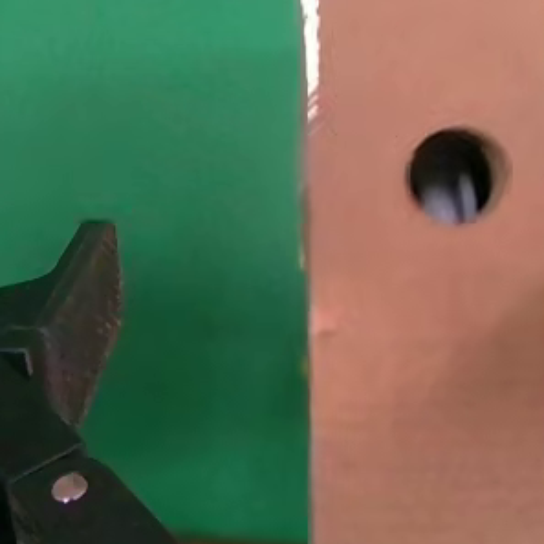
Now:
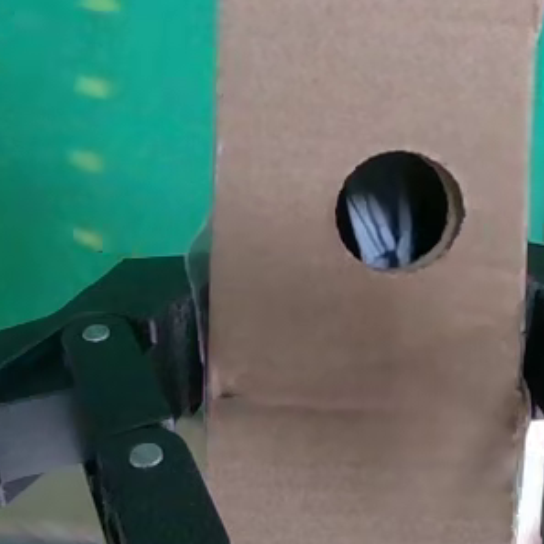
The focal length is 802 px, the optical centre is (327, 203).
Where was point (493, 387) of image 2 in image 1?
moved
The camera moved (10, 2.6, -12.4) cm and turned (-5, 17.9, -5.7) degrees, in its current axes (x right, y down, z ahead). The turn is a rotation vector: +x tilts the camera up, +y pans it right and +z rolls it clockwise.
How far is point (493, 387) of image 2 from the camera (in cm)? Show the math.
Same point in image 1: it moved, so can't triangulate
Depth by eye ≈ 12.7 cm
